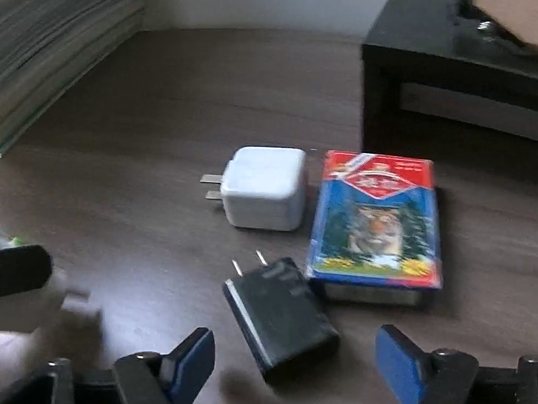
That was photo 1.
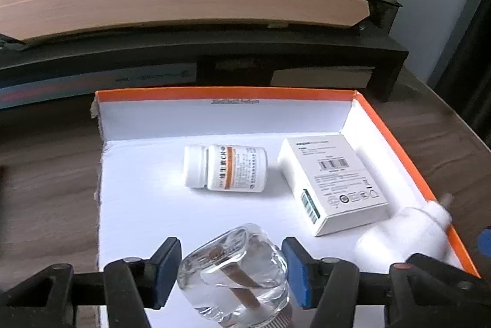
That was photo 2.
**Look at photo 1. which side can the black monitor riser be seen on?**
Right

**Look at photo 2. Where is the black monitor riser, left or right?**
Left

